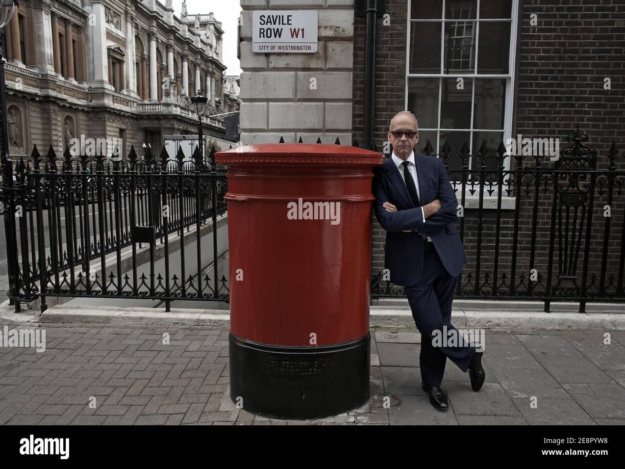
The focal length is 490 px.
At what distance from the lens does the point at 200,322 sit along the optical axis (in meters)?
5.22

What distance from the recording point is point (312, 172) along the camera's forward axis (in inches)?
117

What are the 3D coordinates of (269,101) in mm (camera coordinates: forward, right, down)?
(7021, -611, -1901)

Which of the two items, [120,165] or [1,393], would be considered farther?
[120,165]

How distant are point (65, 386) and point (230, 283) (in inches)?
63.4

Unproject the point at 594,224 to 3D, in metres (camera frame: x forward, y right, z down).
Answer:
(6.67, 3.85, -0.13)

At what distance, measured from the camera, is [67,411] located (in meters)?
3.40

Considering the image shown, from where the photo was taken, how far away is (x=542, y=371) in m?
4.05

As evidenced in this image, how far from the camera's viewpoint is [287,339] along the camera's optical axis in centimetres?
313

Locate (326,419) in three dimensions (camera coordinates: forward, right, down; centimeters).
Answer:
(324, 9, 122)

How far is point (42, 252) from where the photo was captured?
5.46 meters

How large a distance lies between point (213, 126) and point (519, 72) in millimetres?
74891

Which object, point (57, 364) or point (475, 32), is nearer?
point (57, 364)

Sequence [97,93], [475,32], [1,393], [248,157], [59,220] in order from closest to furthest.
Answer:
[248,157] → [1,393] → [59,220] → [475,32] → [97,93]

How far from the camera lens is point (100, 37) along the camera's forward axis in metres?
52.2

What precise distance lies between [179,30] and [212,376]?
83.1 m

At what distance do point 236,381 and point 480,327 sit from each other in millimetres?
2792

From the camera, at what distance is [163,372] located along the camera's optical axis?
4034 mm

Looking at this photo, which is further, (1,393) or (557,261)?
(557,261)

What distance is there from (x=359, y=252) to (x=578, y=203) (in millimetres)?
3712

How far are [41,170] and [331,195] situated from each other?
4256 millimetres

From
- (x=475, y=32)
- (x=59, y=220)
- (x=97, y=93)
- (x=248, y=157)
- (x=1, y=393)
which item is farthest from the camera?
(x=97, y=93)

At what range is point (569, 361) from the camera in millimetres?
4248
